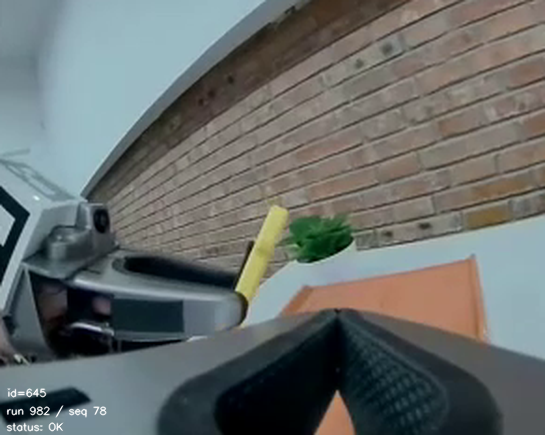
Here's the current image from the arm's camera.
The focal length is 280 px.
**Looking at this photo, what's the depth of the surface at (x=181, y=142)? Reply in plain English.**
Approximately 125.7 cm.

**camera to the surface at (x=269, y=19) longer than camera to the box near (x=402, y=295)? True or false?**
true

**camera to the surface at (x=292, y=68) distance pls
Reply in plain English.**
The surface at (x=292, y=68) sits about 77.5 cm away.

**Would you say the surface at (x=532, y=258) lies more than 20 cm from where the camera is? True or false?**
true

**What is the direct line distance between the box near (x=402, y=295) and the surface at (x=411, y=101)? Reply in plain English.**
Estimated: 51.0 cm.

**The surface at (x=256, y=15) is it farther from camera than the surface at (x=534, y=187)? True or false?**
true

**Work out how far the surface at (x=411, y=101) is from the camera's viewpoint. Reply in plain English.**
Its depth is about 59.1 cm.

